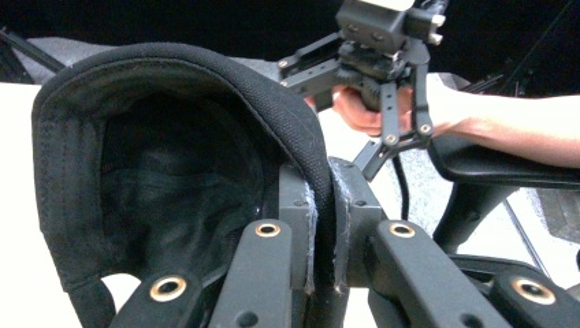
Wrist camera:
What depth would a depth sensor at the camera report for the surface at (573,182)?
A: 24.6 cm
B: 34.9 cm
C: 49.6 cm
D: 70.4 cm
B

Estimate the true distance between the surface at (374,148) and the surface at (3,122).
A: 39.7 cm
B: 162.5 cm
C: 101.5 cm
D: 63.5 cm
A

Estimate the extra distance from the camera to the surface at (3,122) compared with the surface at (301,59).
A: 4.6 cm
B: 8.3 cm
B

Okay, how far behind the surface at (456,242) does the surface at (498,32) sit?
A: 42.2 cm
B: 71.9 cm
B

